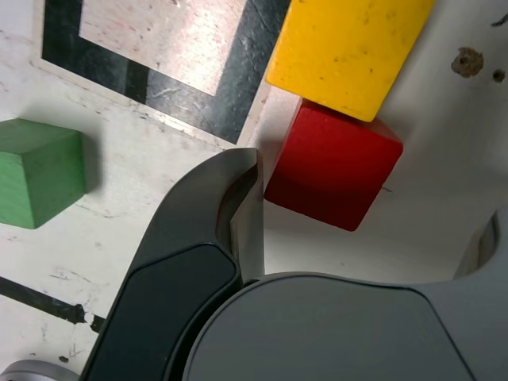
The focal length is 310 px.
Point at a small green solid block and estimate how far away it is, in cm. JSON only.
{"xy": [36, 170], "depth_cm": 14.5}
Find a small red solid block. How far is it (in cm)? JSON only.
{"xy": [333, 170], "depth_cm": 11.0}
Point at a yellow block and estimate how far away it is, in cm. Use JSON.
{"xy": [349, 48], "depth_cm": 9.7}
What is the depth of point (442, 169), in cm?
14.5
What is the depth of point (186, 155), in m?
0.16
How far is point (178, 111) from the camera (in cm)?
15.4
